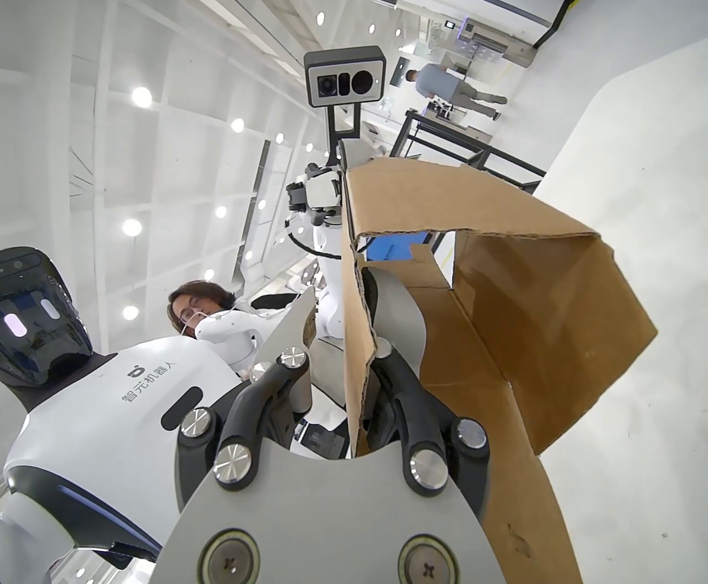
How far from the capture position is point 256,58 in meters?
3.415

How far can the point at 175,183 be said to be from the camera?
3.272 m

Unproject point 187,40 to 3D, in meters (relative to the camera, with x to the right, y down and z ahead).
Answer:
(-1.568, -2.568, 2.625)

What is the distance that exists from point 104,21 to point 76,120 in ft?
2.827

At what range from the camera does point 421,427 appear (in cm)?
6.5

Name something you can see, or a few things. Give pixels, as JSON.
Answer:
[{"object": "carton", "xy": [498, 309]}]

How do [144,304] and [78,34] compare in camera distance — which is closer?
[78,34]

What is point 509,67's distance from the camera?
341.7cm

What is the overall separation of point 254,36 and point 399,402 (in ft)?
14.105

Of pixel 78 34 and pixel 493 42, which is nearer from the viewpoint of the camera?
pixel 78 34

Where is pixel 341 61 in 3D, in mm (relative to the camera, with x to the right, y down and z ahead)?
(3, -176, 202)

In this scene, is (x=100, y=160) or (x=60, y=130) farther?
(x=100, y=160)

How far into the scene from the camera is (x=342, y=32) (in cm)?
412.1

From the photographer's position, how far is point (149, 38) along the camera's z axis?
2.333 m

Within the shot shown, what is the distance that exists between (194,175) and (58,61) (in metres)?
1.717

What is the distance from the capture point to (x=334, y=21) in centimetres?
379.4

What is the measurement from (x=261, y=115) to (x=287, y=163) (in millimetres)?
1003

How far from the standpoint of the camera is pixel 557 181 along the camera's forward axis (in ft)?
1.626
